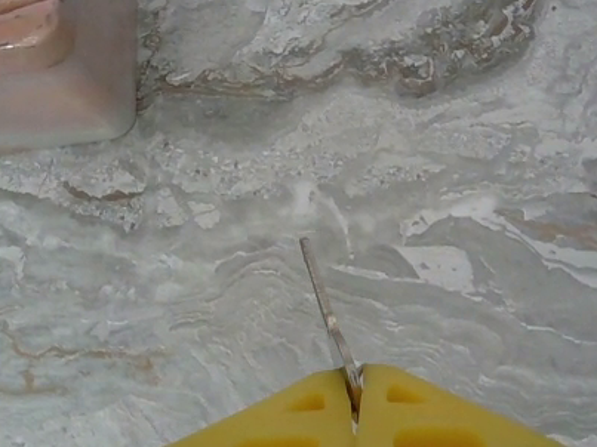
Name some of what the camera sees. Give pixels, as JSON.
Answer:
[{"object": "thin metal key", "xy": [325, 302]}]

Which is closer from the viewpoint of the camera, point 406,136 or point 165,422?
point 165,422

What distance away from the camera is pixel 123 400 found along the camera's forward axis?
0.26 meters

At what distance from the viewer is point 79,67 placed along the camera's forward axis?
236mm

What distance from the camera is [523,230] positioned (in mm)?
255

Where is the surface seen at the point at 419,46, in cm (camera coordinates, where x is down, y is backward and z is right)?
(-9.1, -28.7, 6.2)

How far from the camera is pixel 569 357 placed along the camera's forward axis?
23.8 centimetres

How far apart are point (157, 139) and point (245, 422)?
0.23 m

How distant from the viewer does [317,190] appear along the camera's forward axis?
272 mm

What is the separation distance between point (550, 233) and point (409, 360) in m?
0.09

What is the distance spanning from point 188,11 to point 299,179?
116mm

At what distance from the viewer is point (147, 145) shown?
0.947 ft

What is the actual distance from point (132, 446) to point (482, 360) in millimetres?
149

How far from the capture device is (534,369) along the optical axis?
23.8 cm

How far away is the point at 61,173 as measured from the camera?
29.0 centimetres

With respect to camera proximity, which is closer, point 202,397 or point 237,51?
point 202,397

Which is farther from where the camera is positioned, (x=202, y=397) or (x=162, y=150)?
(x=162, y=150)

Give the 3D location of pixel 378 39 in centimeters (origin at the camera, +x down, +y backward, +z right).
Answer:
(-9.5, -29.1, 4.1)
